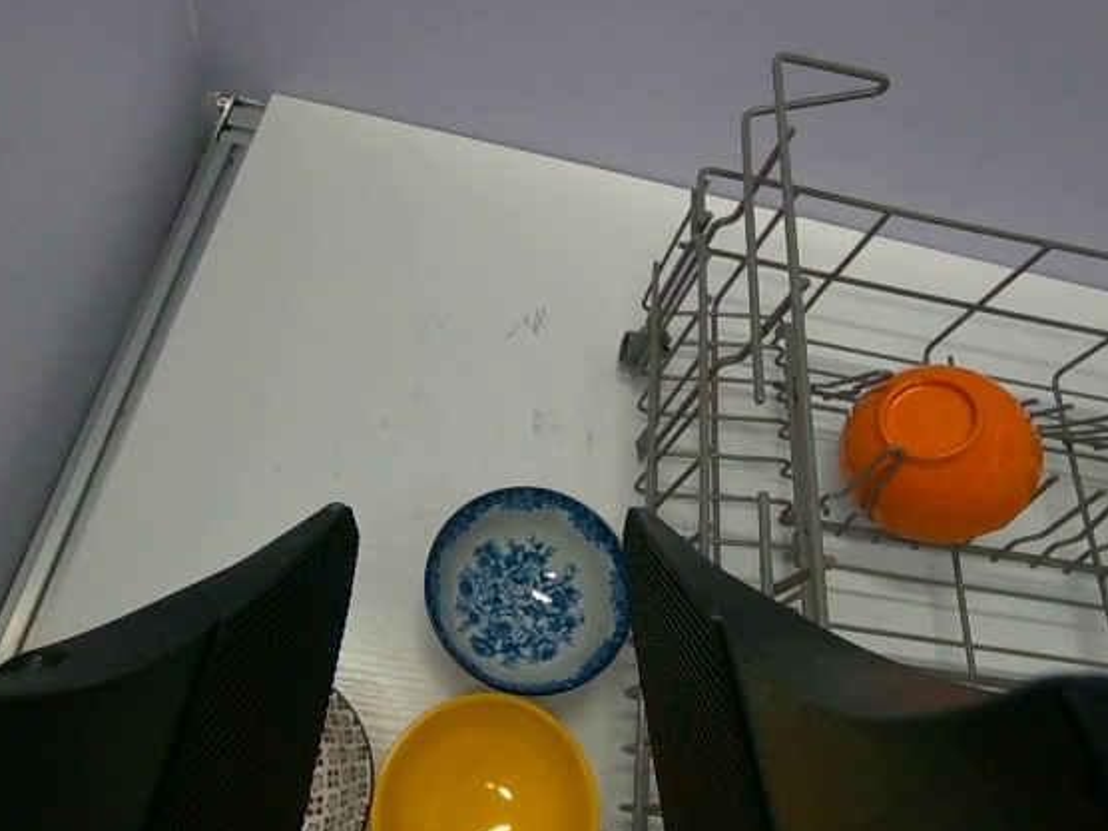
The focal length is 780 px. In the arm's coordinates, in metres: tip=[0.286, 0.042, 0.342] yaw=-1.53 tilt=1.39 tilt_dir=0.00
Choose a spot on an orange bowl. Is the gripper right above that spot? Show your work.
Orange bowl: pixel (969, 473)
Where the gripper would land: (406, 732)
Gap right in the image ≈ 0.305 m
Gap up in the image ≈ 0.140 m
Image right, in the arm's axes = (cos(yaw), sin(yaw)) = (cos(-1.53), sin(-1.53)) = (0.041, -0.999)
Image up, in the arm's axes = (-sin(yaw), cos(yaw)) = (0.999, 0.041)
Move = gap right × image right + gap up × image up = 0.305 × (0.041, -0.999) + 0.140 × (0.999, 0.041) = (0.152, -0.299) m
Goal = tip + move = (0.286, 0.042) + (0.152, -0.299) = (0.438, -0.257) m
Distance to move = √(0.152² + (-0.299)²) = 0.335 m
Lined up (within 0.02 m)? 0.335 ≥ 0.02, so no
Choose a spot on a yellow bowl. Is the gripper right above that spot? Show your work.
Yellow bowl: pixel (487, 804)
Where the gripper would land: (406, 732)
Gap right in the image ≈ 0.046 m
Gap up in the image ≈ -0.030 m
Image right, in the arm's axes = (cos(yaw), sin(yaw)) = (cos(-1.53), sin(-1.53)) = (0.041, -0.999)
Image up, in the arm's axes = (-sin(yaw), cos(yaw)) = (0.999, 0.041)
Move = gap right × image right + gap up × image up = 0.046 × (0.041, -0.999) + (-0.030) × (0.999, 0.041) = (-0.028, -0.047) m
Goal = tip + move = (0.286, 0.042) + (-0.028, -0.047) = (0.258, -0.005) m
Distance to move = √((-0.028)² + (-0.047)²) = 0.055 m
Lined up (within 0.02 m)? 0.055 ≥ 0.02, so no
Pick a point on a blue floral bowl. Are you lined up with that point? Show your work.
Blue floral bowl: pixel (527, 568)
Where the gripper would land: (406, 732)
Gap right in the image ≈ 0.068 m
Gap up in the image ≈ 0.104 m
Image right, in the arm's axes = (cos(yaw), sin(yaw)) = (cos(-1.53), sin(-1.53)) = (0.041, -0.999)
Image up, in the arm's axes = (-sin(yaw), cos(yaw)) = (0.999, 0.041)
Move = gap right × image right + gap up × image up = 0.068 × (0.041, -0.999) + 0.104 × (0.999, 0.041) = (0.107, -0.064) m
Goal = tip + move = (0.286, 0.042) + (0.107, -0.064) = (0.393, -0.022) m
Distance to move = √(0.107² + (-0.064)²) = 0.125 m
Lined up (within 0.02 m)? 0.125 ≥ 0.02, so no
